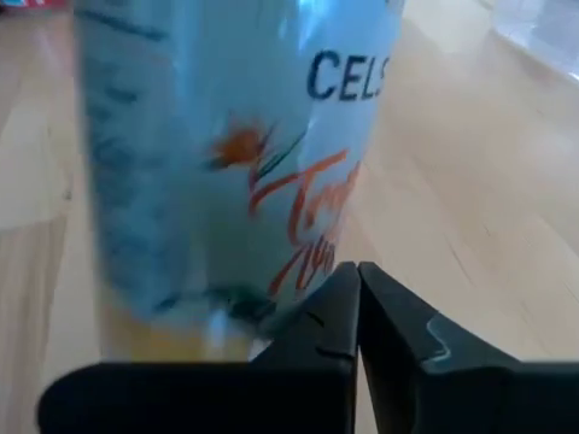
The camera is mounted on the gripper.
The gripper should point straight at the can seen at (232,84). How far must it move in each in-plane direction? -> Slide 0.025 m left and 0.054 m up.
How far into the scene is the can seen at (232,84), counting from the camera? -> Looks like 0.062 m.
